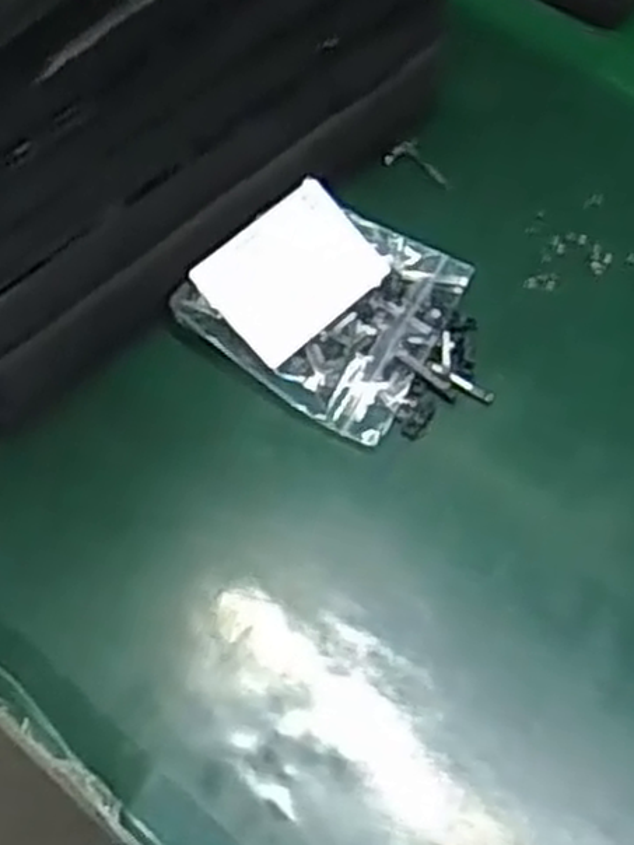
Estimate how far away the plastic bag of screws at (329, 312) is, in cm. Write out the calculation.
Endpoints: (218, 247), (493, 403)
Physical size ≈ 12.8 cm
Size in the image = √((493 − 218)² + (403 − 247)²) = 316 px
Focal length ≈ 1100 px
Depth = focal length × physical size ÷ size in the image = 1100 × 12.8 ÷ 316 = 44.6 cm
